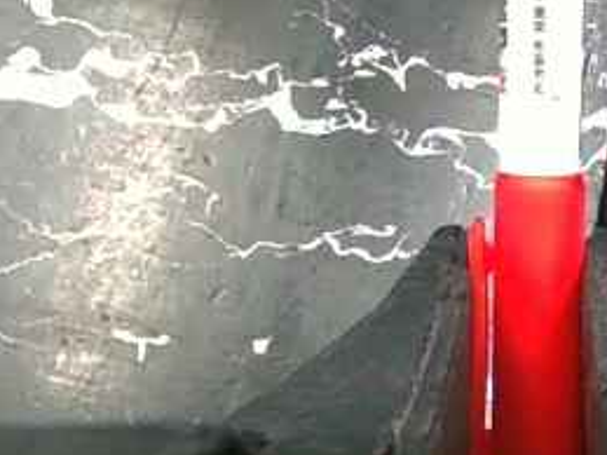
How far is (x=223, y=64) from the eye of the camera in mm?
332

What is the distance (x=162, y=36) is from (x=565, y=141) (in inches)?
9.28

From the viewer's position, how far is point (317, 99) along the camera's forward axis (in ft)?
1.086

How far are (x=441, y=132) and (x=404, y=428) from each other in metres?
0.261

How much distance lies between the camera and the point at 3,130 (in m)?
0.328

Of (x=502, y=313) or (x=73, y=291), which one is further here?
(x=73, y=291)

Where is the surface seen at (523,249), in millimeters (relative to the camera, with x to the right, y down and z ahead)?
(25, 3, 116)

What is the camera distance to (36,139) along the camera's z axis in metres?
0.328

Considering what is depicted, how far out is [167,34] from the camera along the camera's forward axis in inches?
13.10

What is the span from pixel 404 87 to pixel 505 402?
224 mm

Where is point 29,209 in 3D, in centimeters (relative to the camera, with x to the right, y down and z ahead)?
(-7.8, -0.6, 32.6)

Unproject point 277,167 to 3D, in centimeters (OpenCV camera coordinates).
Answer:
(-0.7, -1.9, 32.8)

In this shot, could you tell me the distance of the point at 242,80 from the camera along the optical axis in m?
0.331

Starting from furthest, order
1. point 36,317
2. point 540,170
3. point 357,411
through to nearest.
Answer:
point 36,317
point 540,170
point 357,411

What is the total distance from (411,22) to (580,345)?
0.233 m

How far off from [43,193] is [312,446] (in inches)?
10.51

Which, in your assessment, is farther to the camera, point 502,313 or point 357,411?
point 502,313

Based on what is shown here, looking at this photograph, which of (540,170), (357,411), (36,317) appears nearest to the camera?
(357,411)

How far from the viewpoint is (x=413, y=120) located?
1.086 ft

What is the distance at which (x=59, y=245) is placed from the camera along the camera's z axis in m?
0.325

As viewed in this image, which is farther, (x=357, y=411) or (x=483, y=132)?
(x=483, y=132)

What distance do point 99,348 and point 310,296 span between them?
0.062 metres

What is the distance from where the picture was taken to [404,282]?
0.116m
